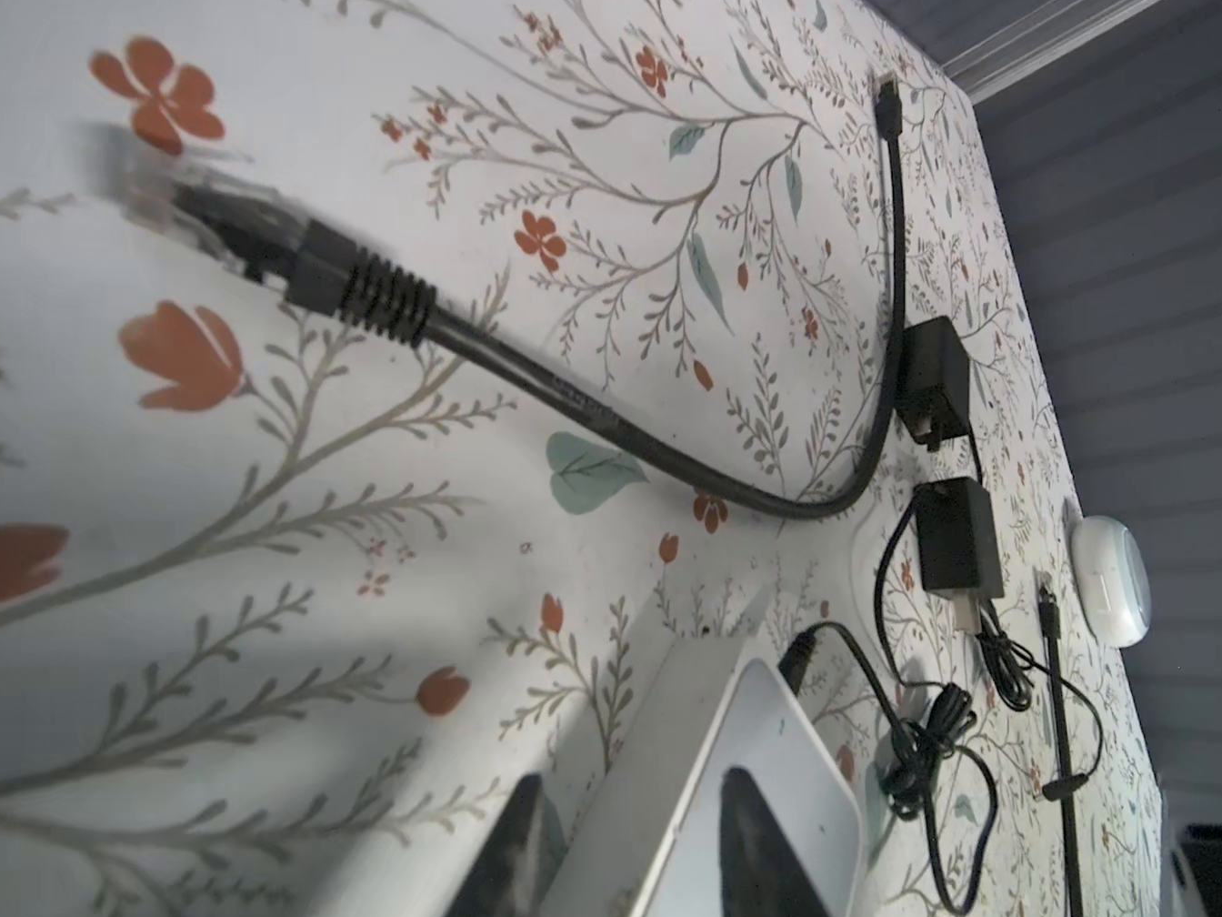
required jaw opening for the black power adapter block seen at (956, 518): 35 mm
